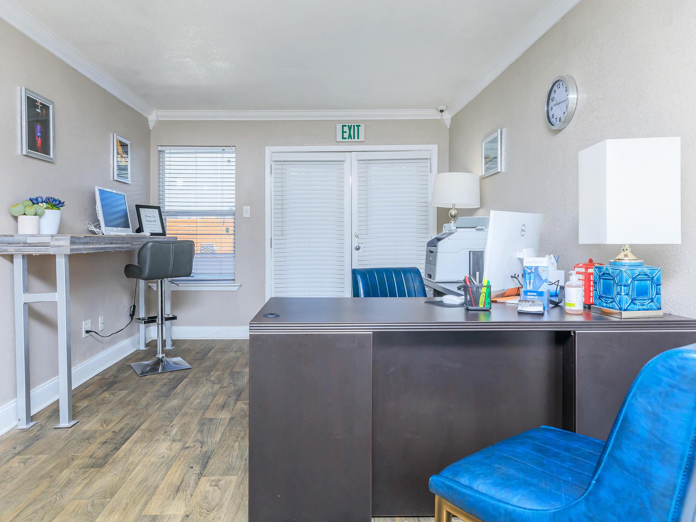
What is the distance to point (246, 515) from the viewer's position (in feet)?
5.53

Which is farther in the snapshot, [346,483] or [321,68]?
[321,68]

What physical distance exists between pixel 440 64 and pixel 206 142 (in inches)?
102

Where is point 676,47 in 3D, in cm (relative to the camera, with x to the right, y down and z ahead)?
(129, -84, 168)

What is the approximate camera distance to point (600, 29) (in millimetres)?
2120

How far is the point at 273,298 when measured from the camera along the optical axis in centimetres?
202

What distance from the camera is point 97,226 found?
11.3ft

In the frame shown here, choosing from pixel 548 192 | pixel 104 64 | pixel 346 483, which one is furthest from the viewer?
pixel 104 64

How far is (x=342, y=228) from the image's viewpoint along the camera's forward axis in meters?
4.62

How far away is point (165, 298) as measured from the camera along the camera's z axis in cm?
411

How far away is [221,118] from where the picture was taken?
4530 mm

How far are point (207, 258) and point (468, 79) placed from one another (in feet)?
10.3

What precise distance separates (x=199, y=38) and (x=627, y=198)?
8.94ft

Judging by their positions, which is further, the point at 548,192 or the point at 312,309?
the point at 548,192

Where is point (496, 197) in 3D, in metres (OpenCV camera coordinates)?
(1.18, -0.50, 3.37)

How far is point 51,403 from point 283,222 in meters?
2.60

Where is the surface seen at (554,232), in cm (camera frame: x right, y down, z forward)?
(121, -17, 250)

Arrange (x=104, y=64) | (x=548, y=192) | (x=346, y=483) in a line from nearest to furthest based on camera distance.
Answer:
(x=346, y=483) → (x=548, y=192) → (x=104, y=64)

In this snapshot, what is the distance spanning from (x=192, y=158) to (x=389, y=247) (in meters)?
2.35

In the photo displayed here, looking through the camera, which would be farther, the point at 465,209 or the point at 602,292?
the point at 465,209

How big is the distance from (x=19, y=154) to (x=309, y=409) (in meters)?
2.45

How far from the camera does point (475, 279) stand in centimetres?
264

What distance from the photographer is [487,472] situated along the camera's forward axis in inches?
41.2
